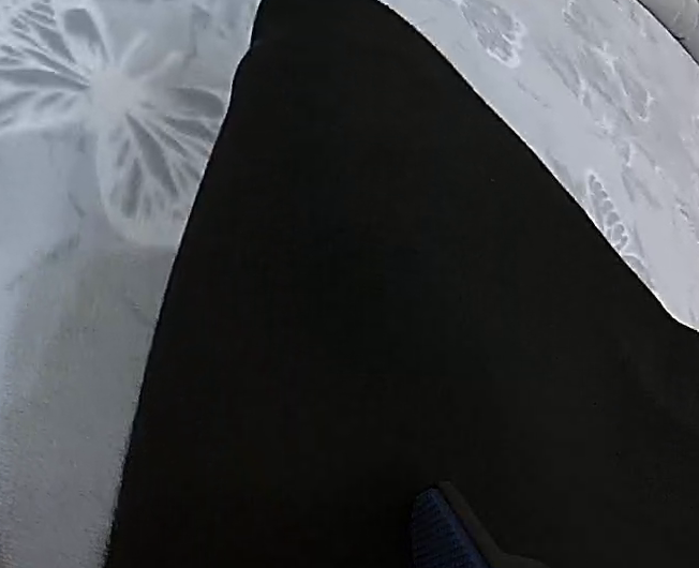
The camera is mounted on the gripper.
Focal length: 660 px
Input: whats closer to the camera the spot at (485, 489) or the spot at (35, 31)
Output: spot at (485, 489)
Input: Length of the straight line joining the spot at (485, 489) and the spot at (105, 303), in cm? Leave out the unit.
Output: 10.7
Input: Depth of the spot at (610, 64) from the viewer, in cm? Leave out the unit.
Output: 60.1
